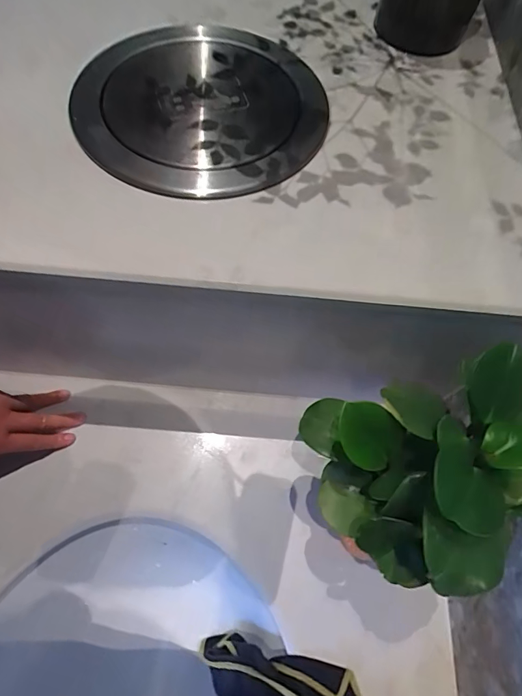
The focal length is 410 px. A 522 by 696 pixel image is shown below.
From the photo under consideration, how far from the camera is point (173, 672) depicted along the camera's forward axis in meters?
0.515

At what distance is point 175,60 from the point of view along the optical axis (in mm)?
386

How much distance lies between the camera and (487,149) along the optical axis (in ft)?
1.238

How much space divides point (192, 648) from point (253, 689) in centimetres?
15.7

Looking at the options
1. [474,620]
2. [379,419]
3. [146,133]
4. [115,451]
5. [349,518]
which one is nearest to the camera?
[379,419]

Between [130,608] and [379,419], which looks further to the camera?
[130,608]

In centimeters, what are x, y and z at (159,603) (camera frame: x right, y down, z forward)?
(-13.0, 32.9, 52.2)

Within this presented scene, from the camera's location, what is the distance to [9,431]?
434 mm

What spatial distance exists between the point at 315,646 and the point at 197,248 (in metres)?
0.408

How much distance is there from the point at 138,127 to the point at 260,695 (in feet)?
1.778

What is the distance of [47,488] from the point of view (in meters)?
0.462

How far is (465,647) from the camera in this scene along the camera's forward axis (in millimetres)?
399

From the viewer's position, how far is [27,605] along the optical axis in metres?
0.446

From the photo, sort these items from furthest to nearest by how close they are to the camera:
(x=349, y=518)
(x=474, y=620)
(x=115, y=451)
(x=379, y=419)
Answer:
(x=115, y=451) > (x=474, y=620) > (x=349, y=518) > (x=379, y=419)

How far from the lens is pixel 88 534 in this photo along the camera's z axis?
0.457 meters

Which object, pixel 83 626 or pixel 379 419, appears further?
pixel 83 626

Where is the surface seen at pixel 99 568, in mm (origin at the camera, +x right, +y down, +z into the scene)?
(-193, 264, 484)

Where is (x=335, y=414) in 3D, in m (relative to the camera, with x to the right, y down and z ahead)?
(0.062, 0.055, 0.334)

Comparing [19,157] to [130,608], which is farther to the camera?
[130,608]

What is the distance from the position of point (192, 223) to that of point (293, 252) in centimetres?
8.2

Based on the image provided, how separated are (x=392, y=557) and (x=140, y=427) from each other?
0.316 meters

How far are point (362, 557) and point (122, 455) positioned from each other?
0.296 metres

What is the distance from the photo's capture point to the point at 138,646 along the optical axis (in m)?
0.514
